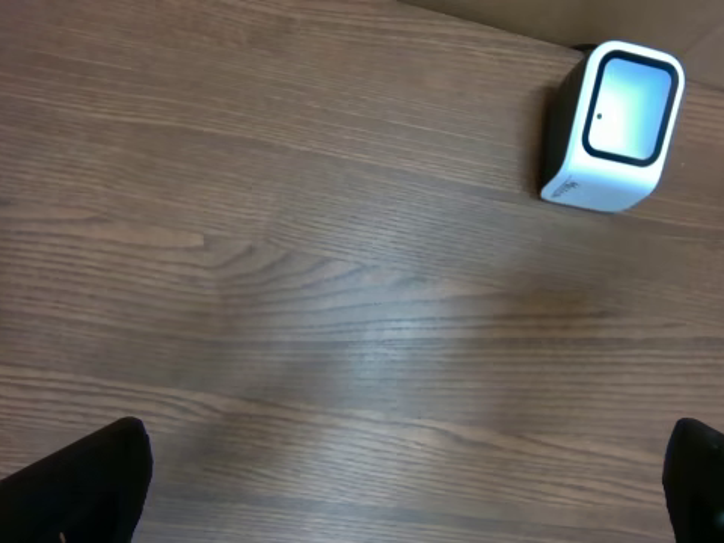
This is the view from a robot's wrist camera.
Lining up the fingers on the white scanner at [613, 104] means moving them 17.3 centimetres to the right and 2.1 centimetres up.
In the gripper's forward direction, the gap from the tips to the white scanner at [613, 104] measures 34.6 centimetres.
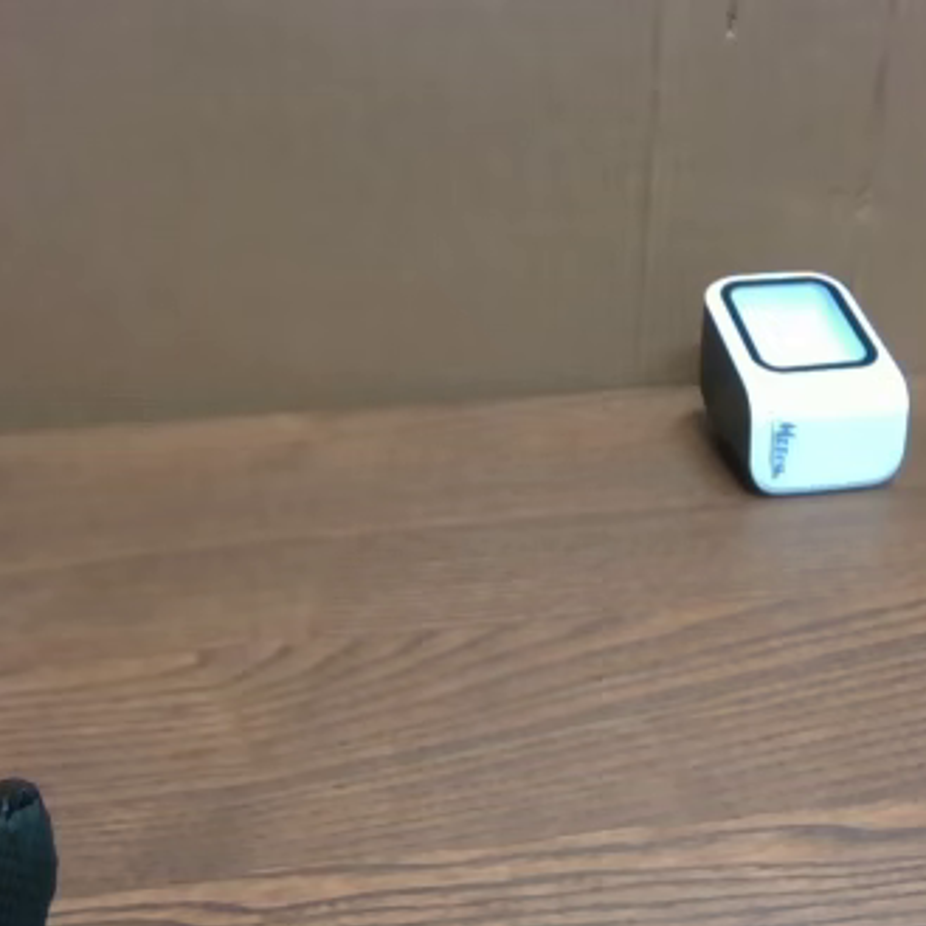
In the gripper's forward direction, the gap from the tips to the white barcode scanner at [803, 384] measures 39.0 centimetres.
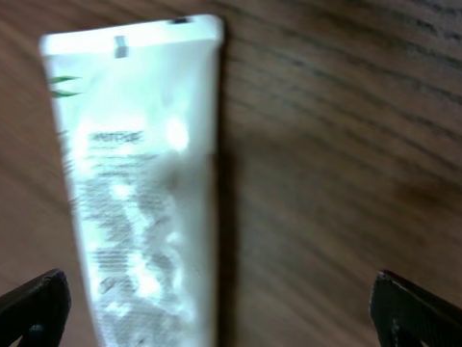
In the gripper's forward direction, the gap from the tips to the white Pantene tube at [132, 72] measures 4.4 centimetres.
